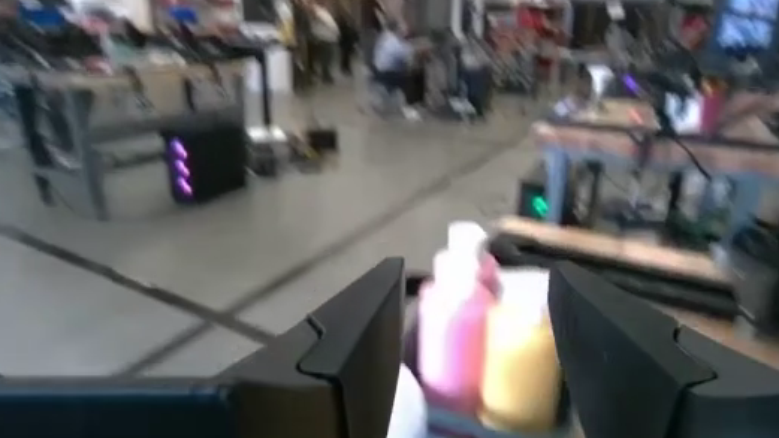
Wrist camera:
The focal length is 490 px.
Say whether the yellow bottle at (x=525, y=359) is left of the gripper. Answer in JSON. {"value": false}
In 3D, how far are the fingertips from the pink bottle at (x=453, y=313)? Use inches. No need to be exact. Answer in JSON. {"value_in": 9}
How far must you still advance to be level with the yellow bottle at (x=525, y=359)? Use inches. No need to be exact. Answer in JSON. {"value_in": 6}
